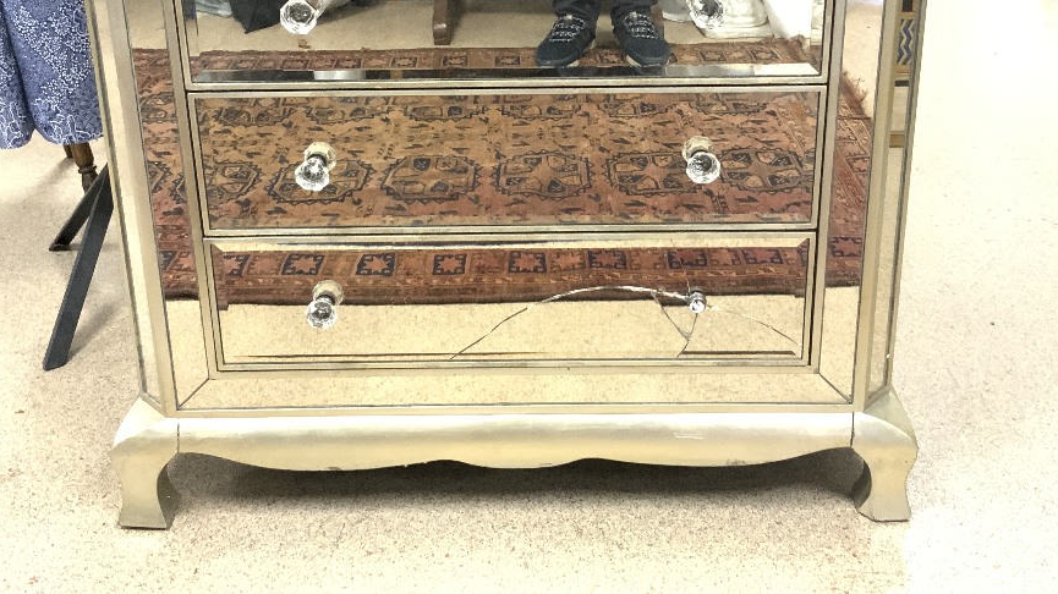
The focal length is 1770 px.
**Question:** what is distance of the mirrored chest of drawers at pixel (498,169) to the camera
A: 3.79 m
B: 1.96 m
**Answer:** B: 1.96 m

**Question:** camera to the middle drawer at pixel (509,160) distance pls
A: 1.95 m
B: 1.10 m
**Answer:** A: 1.95 m

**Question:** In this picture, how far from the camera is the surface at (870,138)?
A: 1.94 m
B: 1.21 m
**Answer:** A: 1.94 m

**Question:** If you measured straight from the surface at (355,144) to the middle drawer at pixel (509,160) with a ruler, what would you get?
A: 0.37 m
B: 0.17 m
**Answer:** B: 0.17 m

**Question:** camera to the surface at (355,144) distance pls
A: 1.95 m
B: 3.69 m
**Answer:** A: 1.95 m

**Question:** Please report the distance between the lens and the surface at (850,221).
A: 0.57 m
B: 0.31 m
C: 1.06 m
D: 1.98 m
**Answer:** D: 1.98 m

